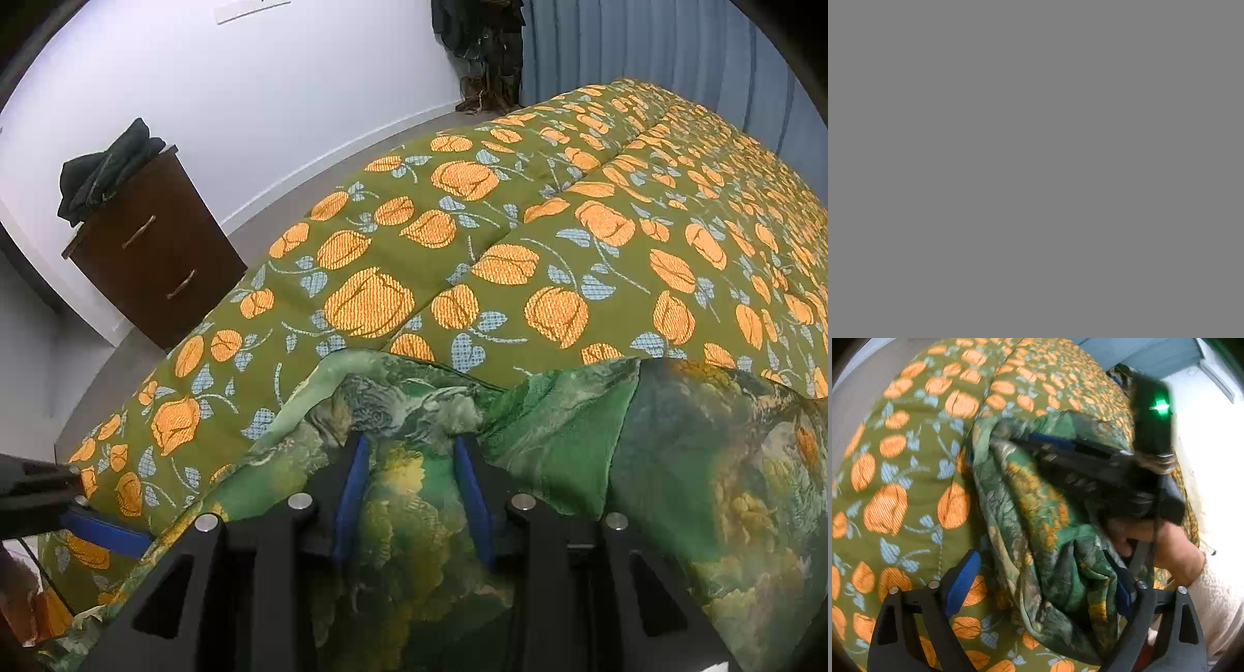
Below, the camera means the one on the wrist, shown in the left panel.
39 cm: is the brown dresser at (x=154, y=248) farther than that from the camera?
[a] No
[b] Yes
b
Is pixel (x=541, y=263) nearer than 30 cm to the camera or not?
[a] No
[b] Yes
b
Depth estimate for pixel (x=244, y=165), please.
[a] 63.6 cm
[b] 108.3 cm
b
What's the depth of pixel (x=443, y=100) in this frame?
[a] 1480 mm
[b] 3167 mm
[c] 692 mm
a
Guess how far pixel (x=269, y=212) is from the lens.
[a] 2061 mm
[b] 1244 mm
b
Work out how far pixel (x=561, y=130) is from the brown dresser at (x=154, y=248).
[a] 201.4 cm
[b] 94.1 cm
b
